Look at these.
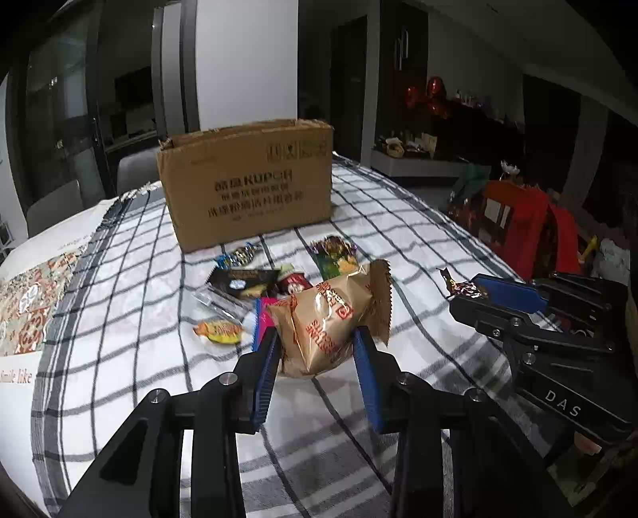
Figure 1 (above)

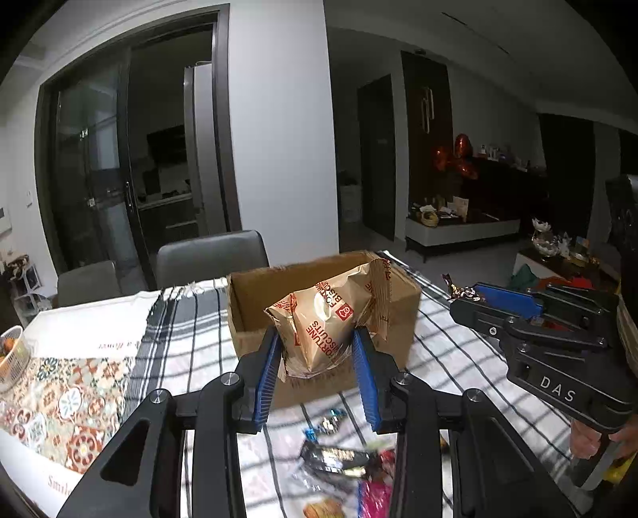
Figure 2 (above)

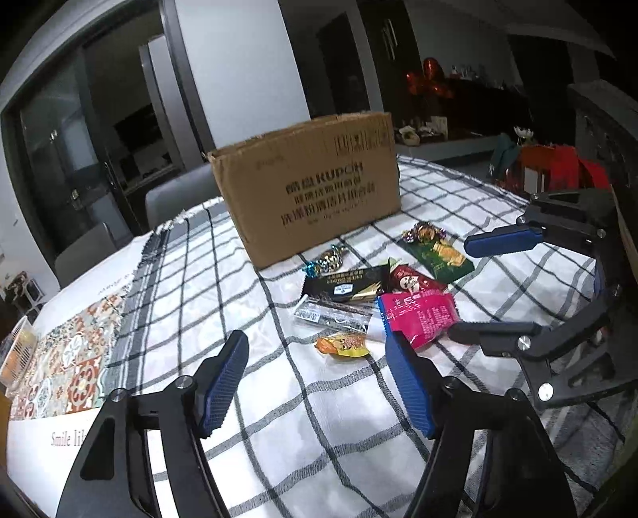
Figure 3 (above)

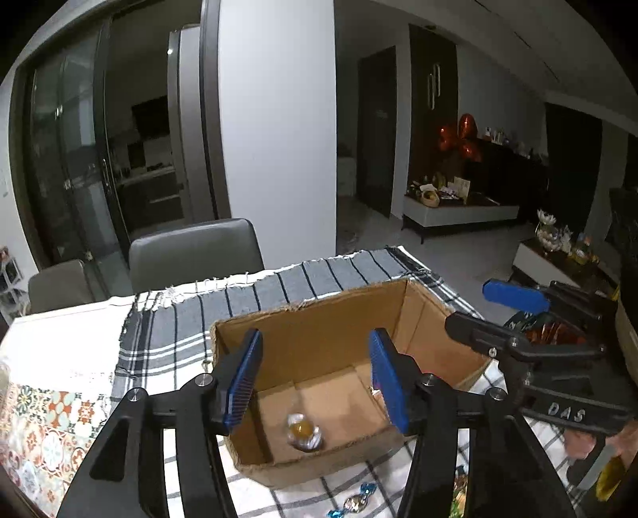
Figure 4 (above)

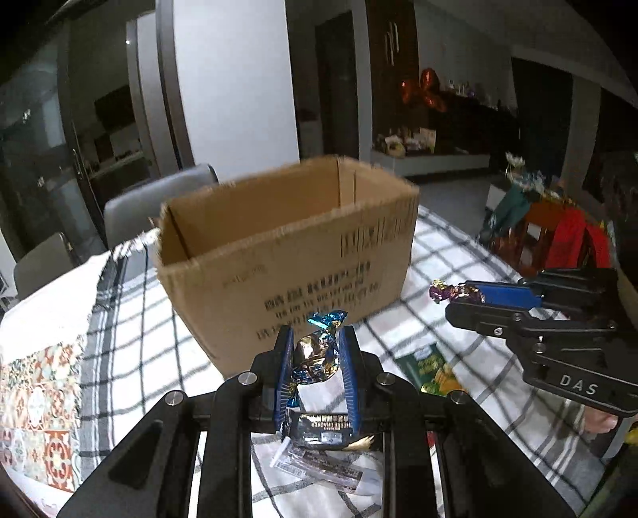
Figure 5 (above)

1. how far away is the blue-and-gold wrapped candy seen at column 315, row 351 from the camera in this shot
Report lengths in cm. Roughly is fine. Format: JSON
{"estimate_cm": 12}
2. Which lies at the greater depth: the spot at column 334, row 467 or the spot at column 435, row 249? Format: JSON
{"estimate": "spot at column 435, row 249"}
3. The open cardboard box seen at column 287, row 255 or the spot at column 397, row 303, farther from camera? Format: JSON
{"estimate": "spot at column 397, row 303"}
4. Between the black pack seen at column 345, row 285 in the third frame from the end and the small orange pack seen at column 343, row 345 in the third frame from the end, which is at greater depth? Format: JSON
{"estimate": "black pack"}
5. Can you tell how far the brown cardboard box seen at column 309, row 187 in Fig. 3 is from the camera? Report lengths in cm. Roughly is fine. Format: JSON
{"estimate_cm": 27}
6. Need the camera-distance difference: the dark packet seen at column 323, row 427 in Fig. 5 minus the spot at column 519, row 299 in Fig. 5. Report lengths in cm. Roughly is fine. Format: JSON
{"estimate_cm": 7}
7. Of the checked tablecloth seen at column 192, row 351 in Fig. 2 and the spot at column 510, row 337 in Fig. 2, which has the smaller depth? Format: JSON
{"estimate": "spot at column 510, row 337 in Fig. 2"}
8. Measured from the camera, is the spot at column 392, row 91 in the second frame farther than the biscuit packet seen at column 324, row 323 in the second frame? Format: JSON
{"estimate": true}
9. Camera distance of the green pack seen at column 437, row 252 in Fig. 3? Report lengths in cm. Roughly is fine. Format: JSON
{"estimate_cm": 25}
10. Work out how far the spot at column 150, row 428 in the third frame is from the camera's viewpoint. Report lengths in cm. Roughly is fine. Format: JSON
{"estimate_cm": 6}
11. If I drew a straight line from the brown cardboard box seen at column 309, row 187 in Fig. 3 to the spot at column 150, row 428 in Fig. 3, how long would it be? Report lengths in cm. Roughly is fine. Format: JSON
{"estimate_cm": 27}
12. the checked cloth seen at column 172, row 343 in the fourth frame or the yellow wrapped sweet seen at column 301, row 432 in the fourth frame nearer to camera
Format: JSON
{"estimate": "yellow wrapped sweet"}
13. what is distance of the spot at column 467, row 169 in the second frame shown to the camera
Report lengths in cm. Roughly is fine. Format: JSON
{"estimate_cm": 208}
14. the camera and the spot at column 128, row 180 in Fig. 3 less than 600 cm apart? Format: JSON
{"estimate": true}
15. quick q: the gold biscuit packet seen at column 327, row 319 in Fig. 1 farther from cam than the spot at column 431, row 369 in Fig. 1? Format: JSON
{"estimate": false}
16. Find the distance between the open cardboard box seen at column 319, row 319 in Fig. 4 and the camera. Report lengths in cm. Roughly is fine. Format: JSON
{"estimate_cm": 26}
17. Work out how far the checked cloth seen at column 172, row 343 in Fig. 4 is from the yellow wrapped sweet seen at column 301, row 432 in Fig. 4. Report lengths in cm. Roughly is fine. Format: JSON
{"estimate_cm": 29}
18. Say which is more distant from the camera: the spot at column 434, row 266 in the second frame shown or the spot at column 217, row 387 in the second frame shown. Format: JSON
{"estimate": "spot at column 434, row 266 in the second frame shown"}
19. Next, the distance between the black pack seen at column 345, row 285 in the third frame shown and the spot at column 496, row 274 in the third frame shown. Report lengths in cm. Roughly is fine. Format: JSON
{"estimate_cm": 17}
